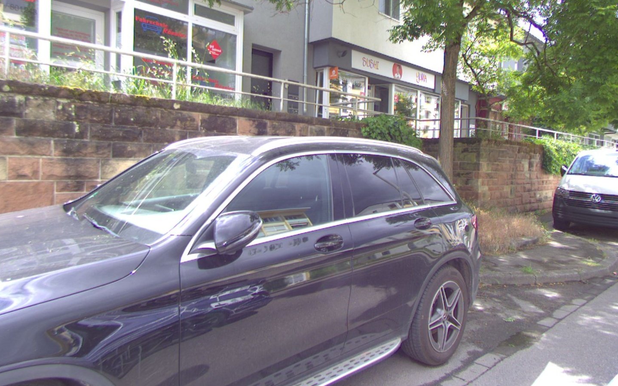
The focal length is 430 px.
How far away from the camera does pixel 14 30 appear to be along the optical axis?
3.50m

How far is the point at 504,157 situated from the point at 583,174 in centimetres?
170

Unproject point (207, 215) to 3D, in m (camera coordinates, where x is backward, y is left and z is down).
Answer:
(-3.62, 0.87, 0.18)

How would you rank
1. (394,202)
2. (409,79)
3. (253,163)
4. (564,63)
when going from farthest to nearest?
(409,79), (564,63), (394,202), (253,163)

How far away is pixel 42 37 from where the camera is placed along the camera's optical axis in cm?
366

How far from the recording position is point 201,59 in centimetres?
523

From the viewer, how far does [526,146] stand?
443 inches

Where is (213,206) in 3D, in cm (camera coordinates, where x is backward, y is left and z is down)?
(-367, 83, 11)

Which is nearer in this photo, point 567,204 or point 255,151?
point 255,151

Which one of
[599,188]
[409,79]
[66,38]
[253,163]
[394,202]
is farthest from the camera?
[409,79]

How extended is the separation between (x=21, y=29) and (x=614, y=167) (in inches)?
499

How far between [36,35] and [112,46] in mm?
677

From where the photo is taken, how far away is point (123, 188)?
3039 millimetres

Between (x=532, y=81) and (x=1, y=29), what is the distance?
1096 cm

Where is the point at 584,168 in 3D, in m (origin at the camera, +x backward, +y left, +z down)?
(-11.34, -7.05, -0.62)

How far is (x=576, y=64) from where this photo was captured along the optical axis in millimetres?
5748

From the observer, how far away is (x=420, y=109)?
16.2m

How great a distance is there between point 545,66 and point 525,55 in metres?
0.49

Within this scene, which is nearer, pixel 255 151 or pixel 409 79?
pixel 255 151

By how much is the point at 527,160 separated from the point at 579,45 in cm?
611

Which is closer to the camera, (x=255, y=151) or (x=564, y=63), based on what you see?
(x=255, y=151)

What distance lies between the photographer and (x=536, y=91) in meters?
10.0

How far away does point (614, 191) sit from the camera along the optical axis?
9.35 meters
